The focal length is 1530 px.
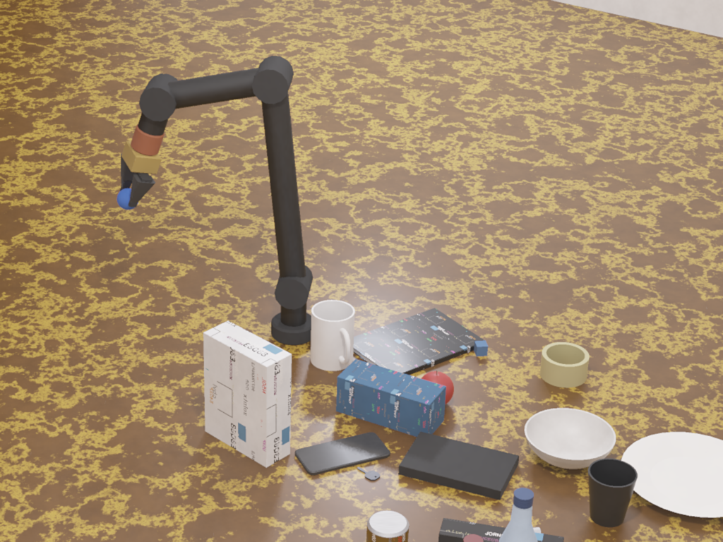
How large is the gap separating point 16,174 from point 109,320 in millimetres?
765

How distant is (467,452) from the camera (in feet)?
8.979

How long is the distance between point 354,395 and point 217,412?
261 millimetres

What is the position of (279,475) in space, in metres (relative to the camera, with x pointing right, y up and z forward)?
(-0.145, -0.360, 2.692)

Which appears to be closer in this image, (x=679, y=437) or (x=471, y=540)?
(x=471, y=540)

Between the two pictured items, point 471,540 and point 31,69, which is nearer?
point 471,540

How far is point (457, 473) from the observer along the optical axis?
2679 mm

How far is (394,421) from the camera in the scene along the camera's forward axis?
9.252 ft

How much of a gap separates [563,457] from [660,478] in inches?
7.28

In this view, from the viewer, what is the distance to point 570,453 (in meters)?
2.774

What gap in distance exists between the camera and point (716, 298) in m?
3.313

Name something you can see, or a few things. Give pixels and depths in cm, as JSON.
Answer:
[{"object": "box", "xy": [247, 393], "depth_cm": 267.4}, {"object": "phone", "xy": [342, 453], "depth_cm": 274.3}]

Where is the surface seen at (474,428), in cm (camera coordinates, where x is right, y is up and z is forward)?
(21.0, -29.4, 284.1)

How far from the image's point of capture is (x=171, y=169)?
3.805m

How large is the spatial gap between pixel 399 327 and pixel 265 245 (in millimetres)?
472

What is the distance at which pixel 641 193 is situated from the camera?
377.8 centimetres

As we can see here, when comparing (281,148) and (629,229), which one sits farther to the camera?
(629,229)

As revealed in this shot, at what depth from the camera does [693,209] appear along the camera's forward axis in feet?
12.159
